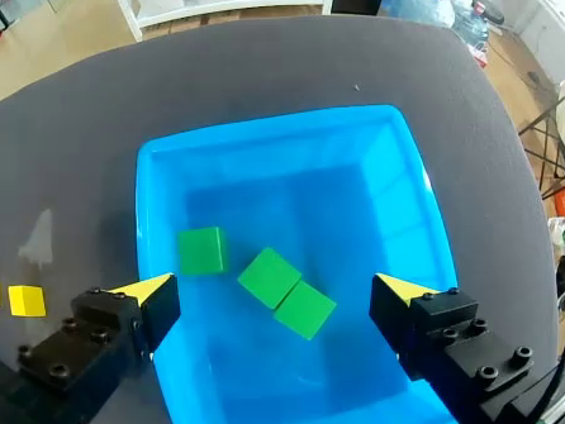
distance from camera to pixel column 137, row 31: 106 cm.
distance from camera to pixel column 365, row 103: 24 cm.
distance from camera to pixel column 302, row 289: 16 cm.
distance from camera to pixel column 317, row 355: 18 cm.
distance from camera to pixel column 221, row 229: 20 cm.
distance from camera to pixel column 356, row 191: 21 cm.
pixel column 317, row 355 distance from pixel column 504, row 184: 26 cm.
measured depth of pixel column 504, row 184: 22 cm.
